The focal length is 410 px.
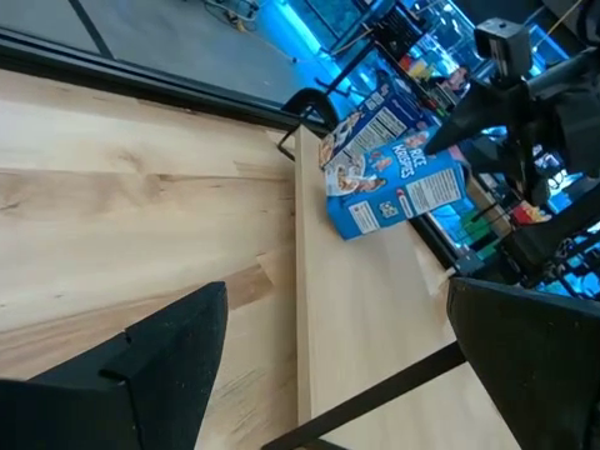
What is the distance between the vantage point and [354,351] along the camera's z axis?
0.987 feet

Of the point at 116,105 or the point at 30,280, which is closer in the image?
the point at 30,280

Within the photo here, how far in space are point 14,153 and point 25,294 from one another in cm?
10.7

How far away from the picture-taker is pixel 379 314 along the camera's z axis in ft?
1.19

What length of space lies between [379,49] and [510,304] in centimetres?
426.8

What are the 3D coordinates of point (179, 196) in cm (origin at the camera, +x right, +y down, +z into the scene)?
(-10.7, -2.5, 35.9)

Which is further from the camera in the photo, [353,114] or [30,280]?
[353,114]

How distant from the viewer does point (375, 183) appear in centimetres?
38.4

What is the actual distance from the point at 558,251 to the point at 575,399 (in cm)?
69.5

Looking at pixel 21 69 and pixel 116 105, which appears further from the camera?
pixel 116 105

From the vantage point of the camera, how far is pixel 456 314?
0.326 feet

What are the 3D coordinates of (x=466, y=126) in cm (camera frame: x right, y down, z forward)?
(15.0, -8.8, 36.3)

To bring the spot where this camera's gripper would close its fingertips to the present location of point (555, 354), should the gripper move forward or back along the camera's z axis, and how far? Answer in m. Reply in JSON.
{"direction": "back", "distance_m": 0.043}

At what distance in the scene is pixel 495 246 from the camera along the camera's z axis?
2.358 ft

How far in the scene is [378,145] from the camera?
0.46 m

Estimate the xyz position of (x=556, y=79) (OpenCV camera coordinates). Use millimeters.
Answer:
(224, -127, 350)

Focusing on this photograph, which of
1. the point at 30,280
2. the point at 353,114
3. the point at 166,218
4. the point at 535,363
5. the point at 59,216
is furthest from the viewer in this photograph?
the point at 353,114

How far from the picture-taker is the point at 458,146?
0.38 meters

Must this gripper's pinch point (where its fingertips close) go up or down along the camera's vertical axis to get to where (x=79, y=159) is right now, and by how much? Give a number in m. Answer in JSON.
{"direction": "up", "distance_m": 0.070}

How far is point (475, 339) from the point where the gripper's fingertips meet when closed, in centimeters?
3.5

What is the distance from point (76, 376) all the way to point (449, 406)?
35.8 cm

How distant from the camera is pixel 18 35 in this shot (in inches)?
12.46

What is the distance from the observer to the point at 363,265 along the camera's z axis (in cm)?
40.4

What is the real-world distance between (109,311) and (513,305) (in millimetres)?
234

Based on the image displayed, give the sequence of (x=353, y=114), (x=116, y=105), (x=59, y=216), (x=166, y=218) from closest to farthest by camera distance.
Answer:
(x=59, y=216) → (x=166, y=218) → (x=116, y=105) → (x=353, y=114)

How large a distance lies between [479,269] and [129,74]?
2.095ft

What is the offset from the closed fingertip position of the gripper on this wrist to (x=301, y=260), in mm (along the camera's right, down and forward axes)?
(-9, 9, 229)
